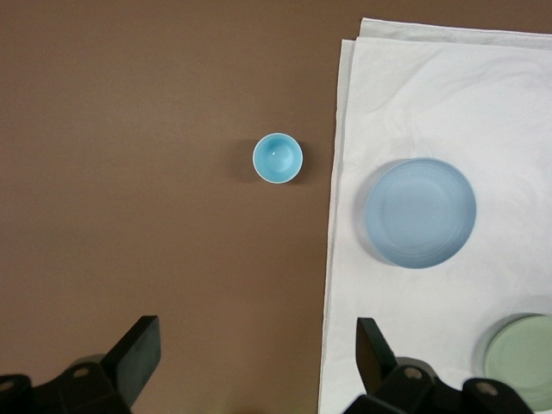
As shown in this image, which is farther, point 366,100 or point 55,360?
point 55,360

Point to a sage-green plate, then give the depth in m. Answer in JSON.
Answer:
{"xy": [522, 360], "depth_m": 0.647}

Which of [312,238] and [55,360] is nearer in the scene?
[312,238]

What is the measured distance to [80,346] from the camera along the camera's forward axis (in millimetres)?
657

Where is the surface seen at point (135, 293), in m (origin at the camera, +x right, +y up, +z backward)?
(-0.274, -0.159, -0.638)

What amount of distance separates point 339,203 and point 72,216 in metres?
0.492

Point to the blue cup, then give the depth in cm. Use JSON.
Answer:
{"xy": [276, 157], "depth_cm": 58.4}

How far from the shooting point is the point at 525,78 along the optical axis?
56.6cm

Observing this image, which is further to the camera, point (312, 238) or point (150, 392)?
point (150, 392)

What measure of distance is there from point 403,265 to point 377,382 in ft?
1.719

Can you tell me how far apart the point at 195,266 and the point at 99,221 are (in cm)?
19.6

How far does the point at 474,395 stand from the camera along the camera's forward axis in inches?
3.66

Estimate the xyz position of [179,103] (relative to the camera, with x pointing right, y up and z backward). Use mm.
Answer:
(-173, 186, -581)

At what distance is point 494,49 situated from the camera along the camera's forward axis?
0.558m

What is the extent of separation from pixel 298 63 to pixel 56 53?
41.7 cm

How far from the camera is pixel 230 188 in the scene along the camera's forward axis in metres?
0.605

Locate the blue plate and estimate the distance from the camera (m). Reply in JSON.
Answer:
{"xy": [420, 213], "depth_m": 0.595}

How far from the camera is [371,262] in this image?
0.619 meters

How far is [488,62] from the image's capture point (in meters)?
0.562

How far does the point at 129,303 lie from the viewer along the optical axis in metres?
0.642
